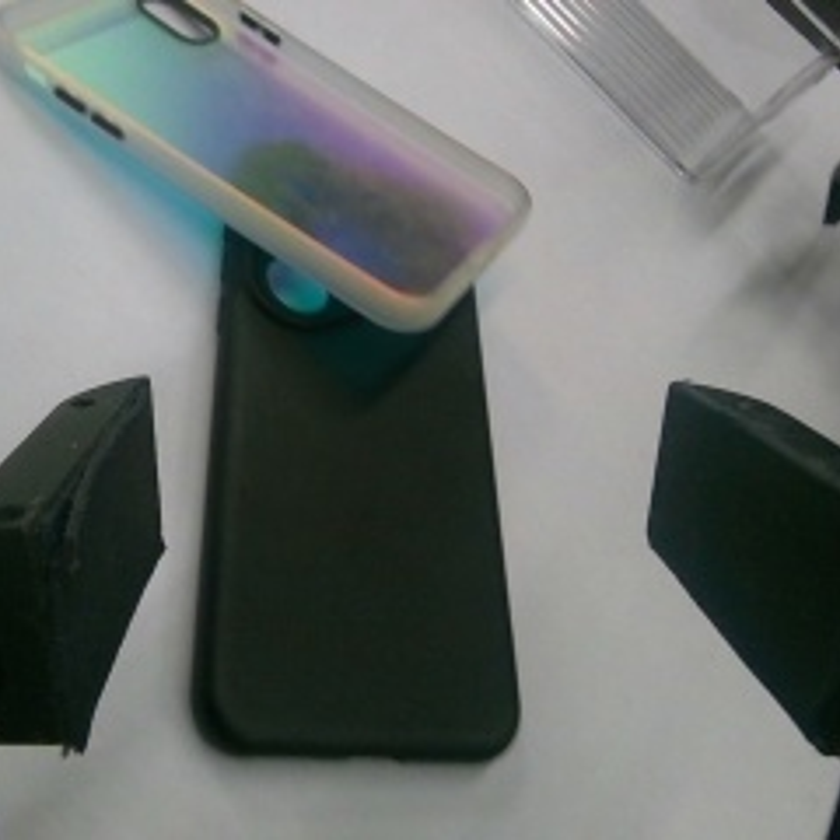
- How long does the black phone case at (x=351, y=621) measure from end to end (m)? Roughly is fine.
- 0.11 meters.
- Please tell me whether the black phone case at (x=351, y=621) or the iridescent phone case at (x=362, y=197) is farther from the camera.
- The iridescent phone case.
